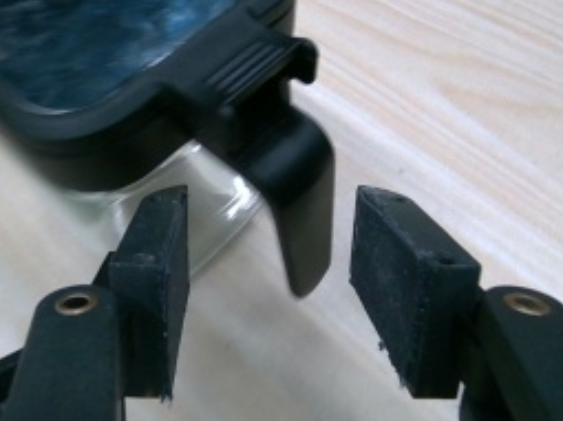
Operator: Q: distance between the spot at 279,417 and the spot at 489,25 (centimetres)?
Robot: 18.8 cm
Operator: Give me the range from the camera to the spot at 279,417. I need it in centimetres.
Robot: 14.0 cm
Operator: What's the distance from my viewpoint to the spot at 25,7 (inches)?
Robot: 3.7 in
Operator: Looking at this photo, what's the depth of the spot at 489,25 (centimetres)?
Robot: 22.1 cm
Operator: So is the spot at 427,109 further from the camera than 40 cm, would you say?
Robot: no
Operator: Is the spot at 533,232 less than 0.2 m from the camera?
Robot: yes
